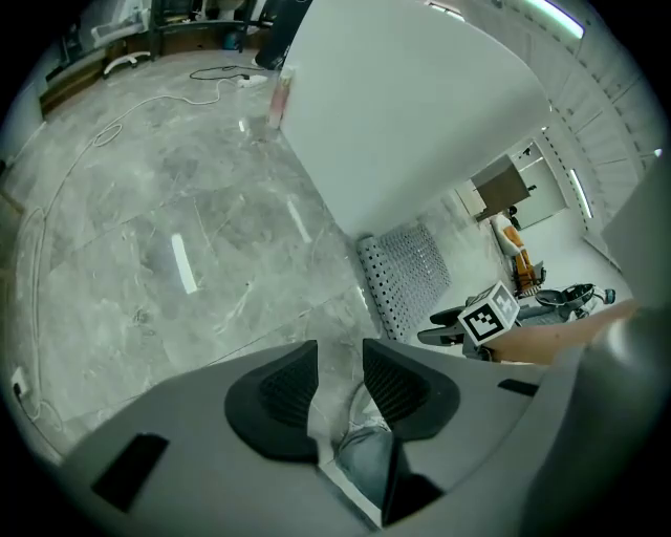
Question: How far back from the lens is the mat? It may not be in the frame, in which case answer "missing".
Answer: Looks like 60.5 centimetres.

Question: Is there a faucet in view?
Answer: Nope.

